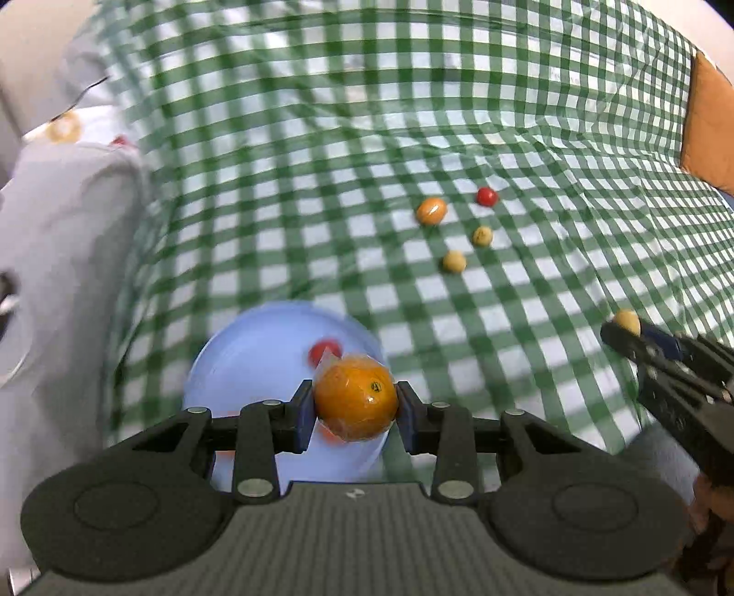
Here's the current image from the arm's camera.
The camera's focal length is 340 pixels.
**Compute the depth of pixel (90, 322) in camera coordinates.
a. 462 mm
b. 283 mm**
b

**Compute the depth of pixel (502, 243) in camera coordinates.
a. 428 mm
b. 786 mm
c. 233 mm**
a

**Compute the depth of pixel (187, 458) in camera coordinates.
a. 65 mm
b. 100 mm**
a

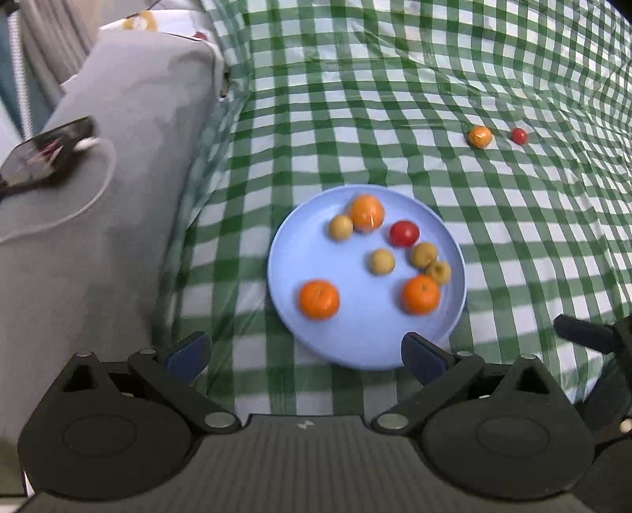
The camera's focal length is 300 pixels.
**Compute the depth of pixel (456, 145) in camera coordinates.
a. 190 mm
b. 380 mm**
b

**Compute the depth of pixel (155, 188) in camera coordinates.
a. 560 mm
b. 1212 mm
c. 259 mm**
c

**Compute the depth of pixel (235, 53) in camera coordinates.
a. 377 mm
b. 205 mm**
a

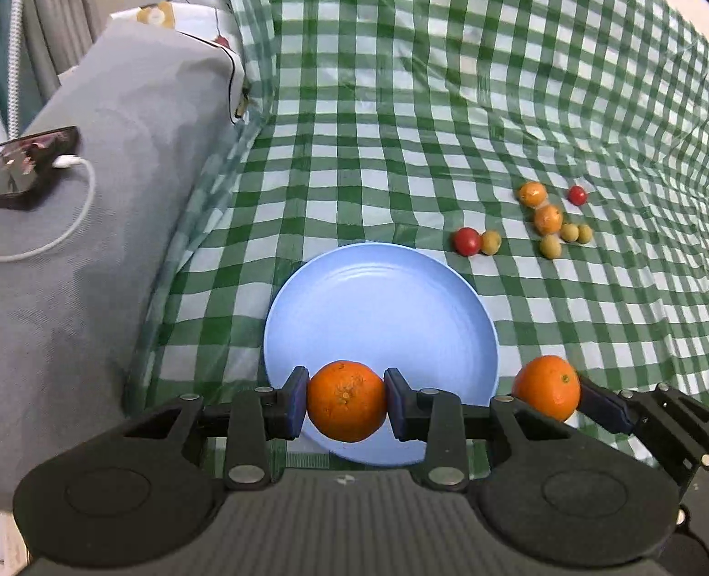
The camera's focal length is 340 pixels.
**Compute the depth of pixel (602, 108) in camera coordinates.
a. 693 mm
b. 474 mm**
b

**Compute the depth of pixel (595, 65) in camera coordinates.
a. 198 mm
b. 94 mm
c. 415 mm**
c

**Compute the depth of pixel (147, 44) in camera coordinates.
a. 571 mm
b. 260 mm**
b

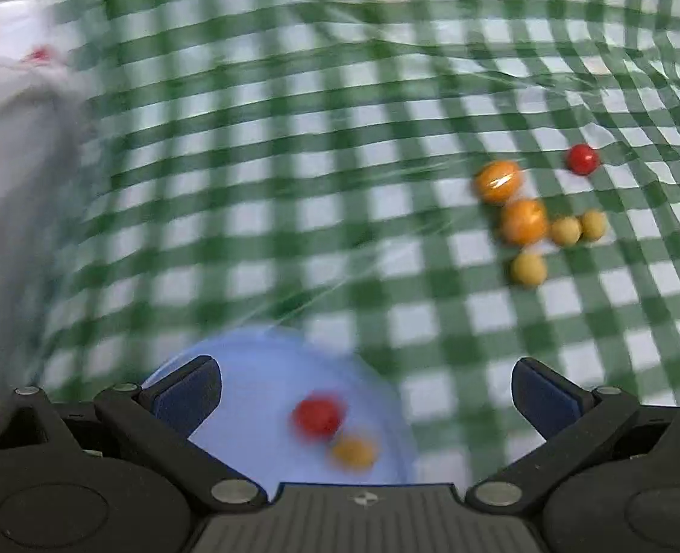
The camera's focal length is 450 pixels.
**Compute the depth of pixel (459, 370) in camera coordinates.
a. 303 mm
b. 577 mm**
a

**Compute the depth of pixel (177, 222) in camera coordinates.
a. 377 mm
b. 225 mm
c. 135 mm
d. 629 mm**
a

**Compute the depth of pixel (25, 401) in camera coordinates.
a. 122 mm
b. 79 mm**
b

